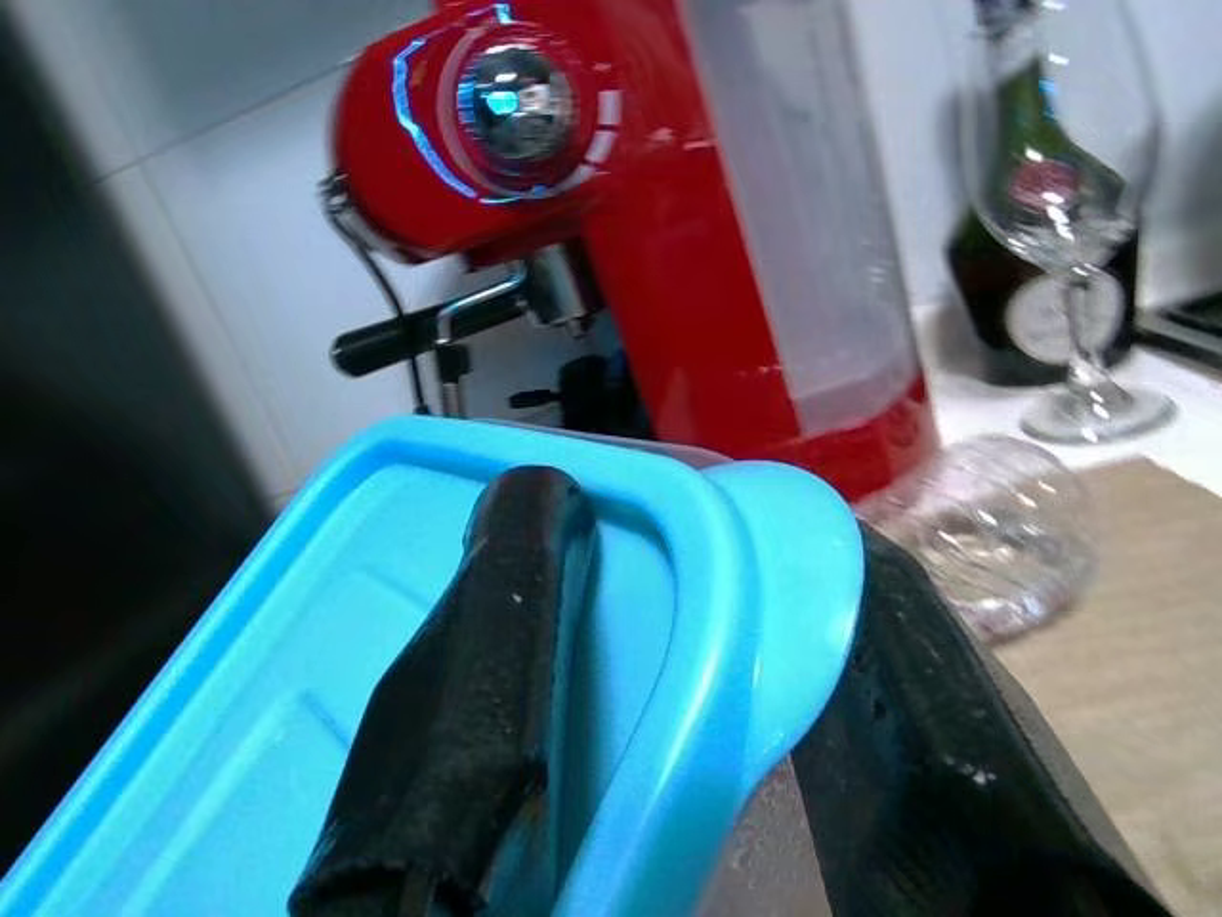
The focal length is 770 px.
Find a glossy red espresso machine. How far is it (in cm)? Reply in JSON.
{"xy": [676, 144], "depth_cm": 31.8}
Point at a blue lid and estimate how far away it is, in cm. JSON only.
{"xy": [715, 635], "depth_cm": 6.9}
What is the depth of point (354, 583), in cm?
15.0
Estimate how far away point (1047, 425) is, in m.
0.392
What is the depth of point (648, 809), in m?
0.063
